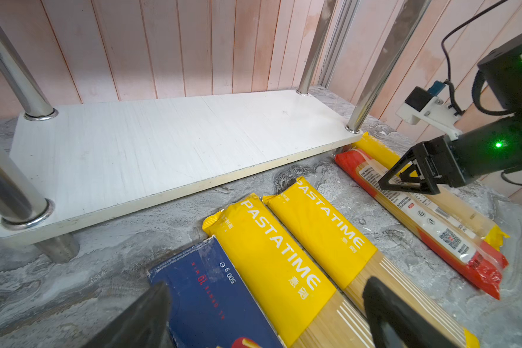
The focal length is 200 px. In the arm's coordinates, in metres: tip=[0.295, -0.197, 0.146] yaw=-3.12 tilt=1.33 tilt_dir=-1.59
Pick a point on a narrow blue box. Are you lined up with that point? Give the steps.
Narrow blue box: at (217, 316)
Going straight down, the gripper lands at: (245, 342)
Offset right in the image: about -0.024 m
Offset up in the image: about 0.017 m
Image right, in the arm's axes = (cos(yaw), sin(yaw)) = (cos(-3.12), sin(-3.12)) = (-1.000, -0.022)
Image up, in the arm's axes = (-sin(yaw), cos(yaw)) = (0.022, -1.000)
Move = offset right * image right + offset up * image up = -0.024 * (-1.000, -0.022) + 0.017 * (0.022, -1.000) = (0.024, -0.016) m
Target = tip + move = (0.295, -0.197) + (0.024, -0.016) = (0.319, -0.213) m
Distance to move = sqrt(0.024^2 + (-0.016)^2) = 0.029 m
Lined up (within 0.02 m)? 0.029 >= 0.02, so no
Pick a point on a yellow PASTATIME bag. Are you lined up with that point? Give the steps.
Yellow PASTATIME bag: at (292, 290)
Going straight down, the gripper lands at: (245, 342)
Offset right in the image: about 0.046 m
Offset up in the image: about 0.043 m
Image right, in the arm's axes = (cos(yaw), sin(yaw)) = (cos(-3.12), sin(-3.12)) = (-1.000, -0.022)
Image up, in the arm's axes = (-sin(yaw), cos(yaw)) = (0.022, -1.000)
Move = offset right * image right + offset up * image up = 0.046 * (-1.000, -0.022) + 0.043 * (0.022, -1.000) = (-0.045, -0.044) m
Target = tip + move = (0.295, -0.197) + (-0.045, -0.044) = (0.250, -0.241) m
Distance to move = sqrt((-0.045)^2 + (-0.044)^2) = 0.063 m
Lined up (within 0.02 m)? 0.063 >= 0.02, so no
